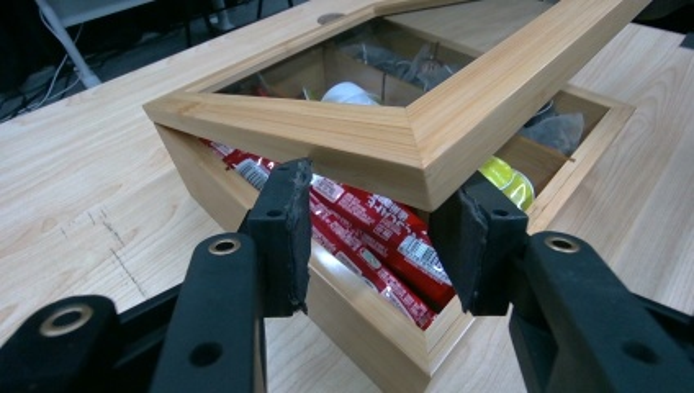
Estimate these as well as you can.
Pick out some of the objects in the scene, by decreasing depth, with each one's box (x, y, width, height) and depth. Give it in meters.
- clear plastic packet: [340, 43, 120, 49]; 0.311 m
- white round object: [321, 82, 57, 23]; 0.276 m
- red snack packet: [201, 139, 74, 51]; 0.203 m
- red snack packet: [311, 175, 144, 138]; 0.193 m
- red snack packet: [309, 195, 126, 134]; 0.191 m
- wooden box: [146, 0, 501, 391]; 0.103 m

